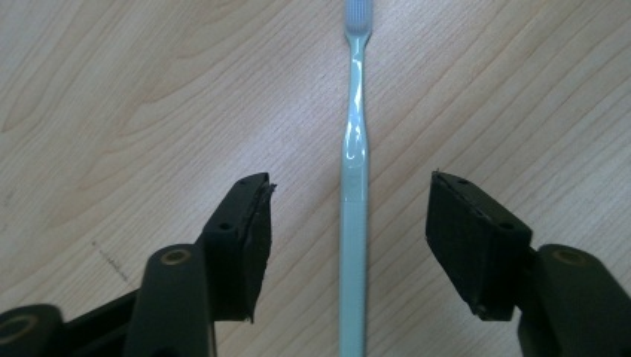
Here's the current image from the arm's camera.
How long would a straight line from the point at x=100, y=107 to the toothbrush @ x=354, y=170 be?

The distance is about 13.9 centimeters.

So how far away from us is the point at x=100, y=107 in this picture?

I'd say 17.1 centimeters.

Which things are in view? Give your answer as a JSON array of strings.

["toothbrush", "wood-grain surface", "left gripper finger", "right gripper finger"]

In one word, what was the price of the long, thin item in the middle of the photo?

Unknown

Quick one: depth of the toothbrush @ x=354, y=170?

15.1 centimeters or so.

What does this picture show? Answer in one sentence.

A pale blue-green toothbrush lies on a light wood-grain surface between two black gripper fingers.

